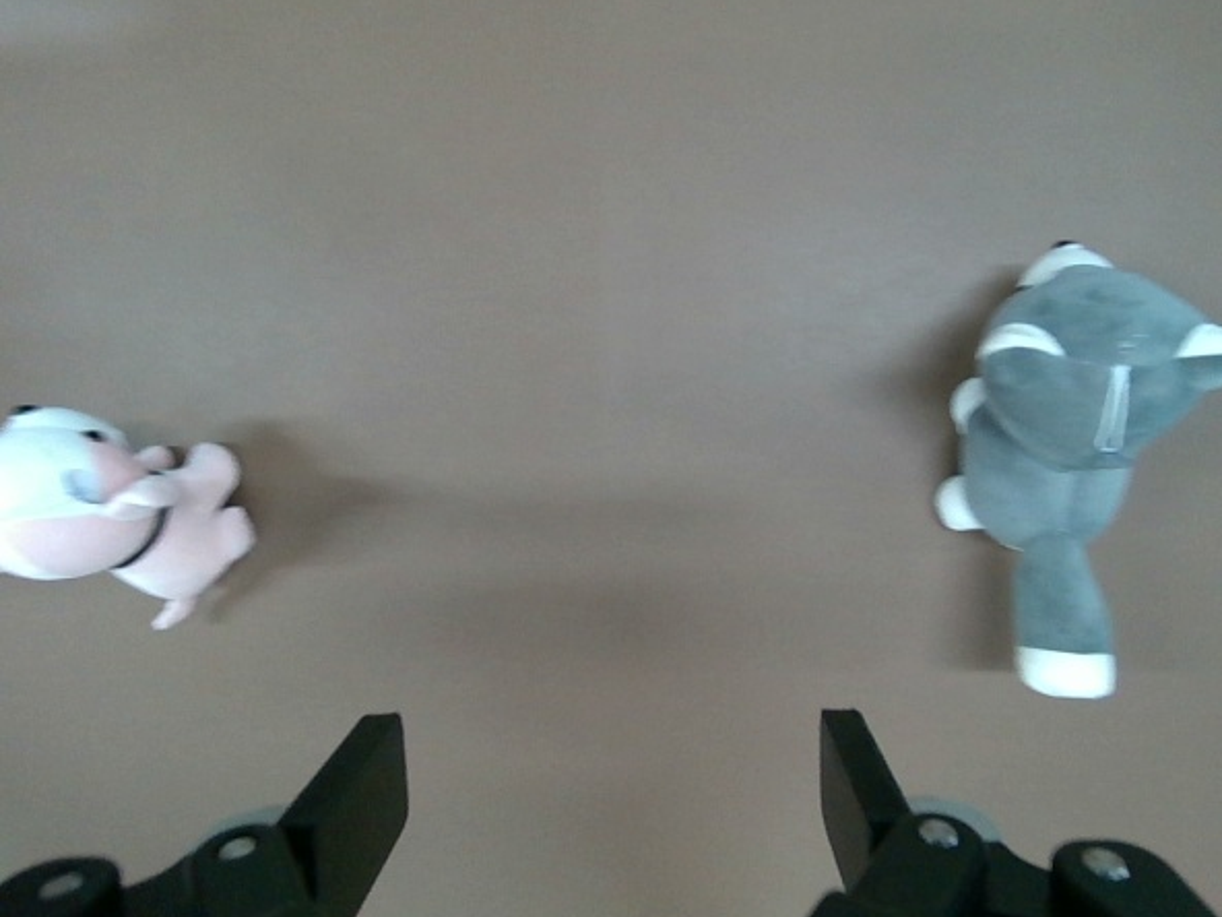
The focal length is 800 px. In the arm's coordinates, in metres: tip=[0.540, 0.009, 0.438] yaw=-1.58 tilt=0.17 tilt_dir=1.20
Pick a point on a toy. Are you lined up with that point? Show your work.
Toy: at (1095, 360)
Going straight down, the gripper lands at: (737, 485)
Offset right in the image ≈ 0.200 m
Offset up in the image ≈ 0.084 m
Image right, in the arm's axes = (cos(yaw), sin(yaw)) = (cos(-1.58), sin(-1.58)) = (-0.009, -1.000)
Image up, in the arm's axes = (-sin(yaw), cos(yaw)) = (1.000, -0.009)
Move = offset right · image right + offset up · image up = 0.200 · (-0.009, -1.000) + 0.084 · (1.000, -0.009) = (0.082, -0.201) m
Goal = tip + move = (0.540, 0.009) + (0.082, -0.201) = (0.622, -0.192) m
Distance to move = √(0.082² + (-0.201)²) = 0.217 m
Lined up (within 0.02 m)? 0.217 ≥ 0.02, so no
